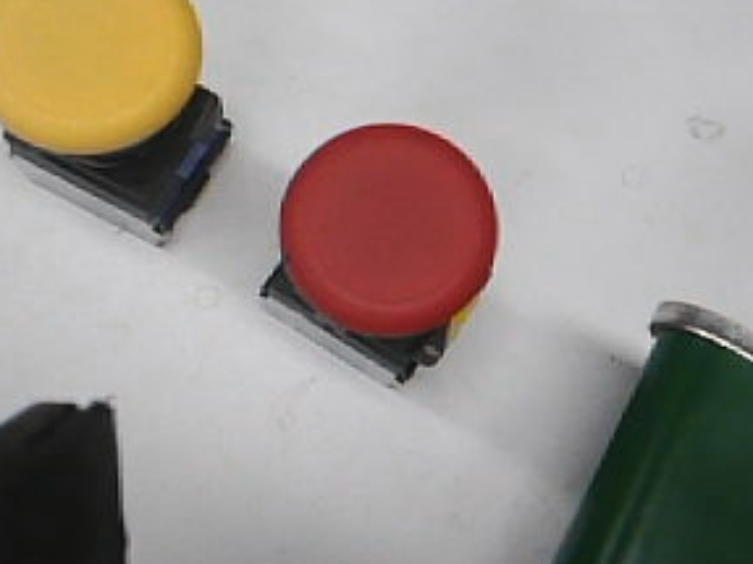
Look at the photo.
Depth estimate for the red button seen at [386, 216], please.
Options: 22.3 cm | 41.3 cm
22.3 cm
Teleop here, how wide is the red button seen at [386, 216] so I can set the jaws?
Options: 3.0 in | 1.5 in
1.5 in
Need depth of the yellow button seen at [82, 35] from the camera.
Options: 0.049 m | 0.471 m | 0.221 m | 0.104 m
0.221 m
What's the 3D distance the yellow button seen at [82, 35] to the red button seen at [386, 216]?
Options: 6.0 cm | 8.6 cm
6.0 cm
